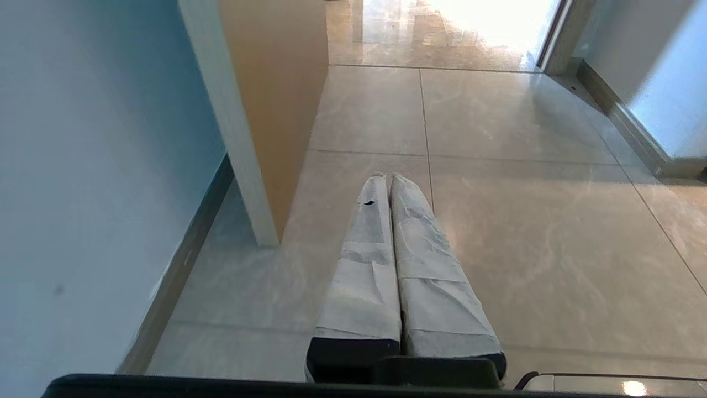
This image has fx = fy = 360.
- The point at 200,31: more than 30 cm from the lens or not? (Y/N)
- Y
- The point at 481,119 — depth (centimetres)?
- 134.9 cm
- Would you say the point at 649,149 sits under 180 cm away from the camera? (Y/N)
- Y
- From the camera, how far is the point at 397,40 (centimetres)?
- 185.5 cm
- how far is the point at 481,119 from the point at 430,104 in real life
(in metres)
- 0.208 m
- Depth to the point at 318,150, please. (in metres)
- 1.218 m
